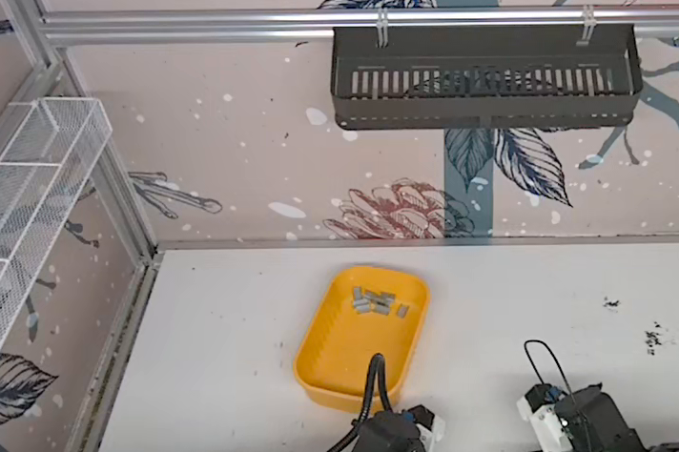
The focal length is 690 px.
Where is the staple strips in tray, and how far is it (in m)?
(363, 300), 1.147 m
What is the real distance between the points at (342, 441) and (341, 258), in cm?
54.9
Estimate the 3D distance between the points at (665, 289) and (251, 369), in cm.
68.8
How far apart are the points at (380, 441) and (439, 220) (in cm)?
60.6
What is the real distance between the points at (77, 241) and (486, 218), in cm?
67.5
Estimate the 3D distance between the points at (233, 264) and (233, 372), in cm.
23.1
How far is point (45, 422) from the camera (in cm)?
99.3
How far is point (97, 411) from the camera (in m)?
1.072
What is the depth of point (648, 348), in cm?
108.9
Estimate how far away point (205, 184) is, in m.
1.192
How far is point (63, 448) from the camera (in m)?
1.034
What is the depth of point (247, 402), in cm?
102.5
